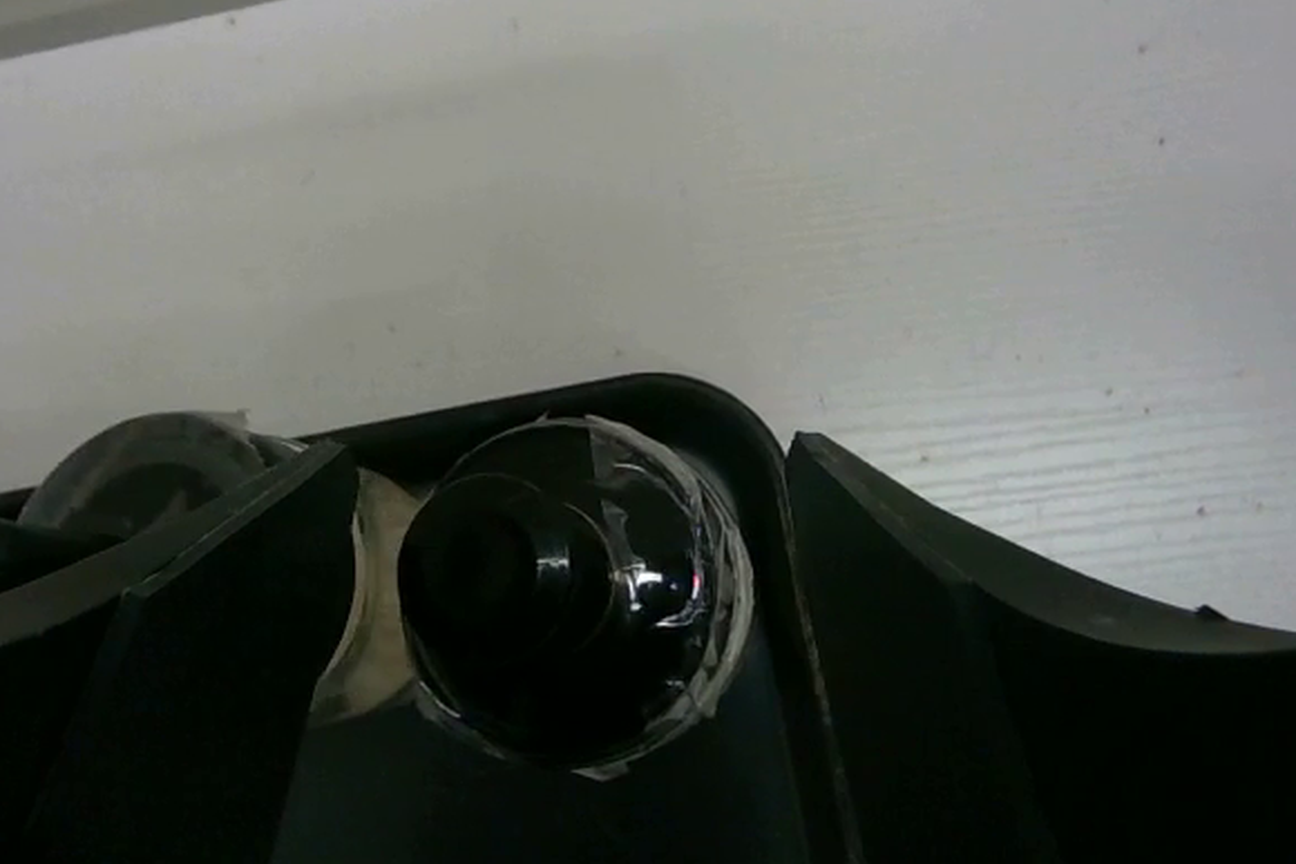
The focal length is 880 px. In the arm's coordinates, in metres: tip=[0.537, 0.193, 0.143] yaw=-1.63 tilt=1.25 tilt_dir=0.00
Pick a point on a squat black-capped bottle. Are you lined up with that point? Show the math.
Squat black-capped bottle: pixel (561, 617)
Where the gripper would land if lowered straight down: (568, 458)
Offset right in the image ≈ 0.004 m
Offset up in the image ≈ -0.028 m
Image right, in the arm's axes = (cos(yaw), sin(yaw)) = (cos(-1.63), sin(-1.63)) = (-0.059, -0.998)
Image up, in the arm's axes = (-sin(yaw), cos(yaw)) = (0.998, -0.059)
Move = offset right × image right + offset up × image up = 0.004 × (-0.059, -0.998) + (-0.028) × (0.998, -0.059) = (-0.028, -0.002) m
Goal = tip + move = (0.537, 0.193) + (-0.028, -0.002) = (0.509, 0.191) m
Length of the move = √((-0.028)² + (-0.002)²) = 0.028 m
Lined up (within 0.02 m)? 0.028 ≥ 0.02, so no
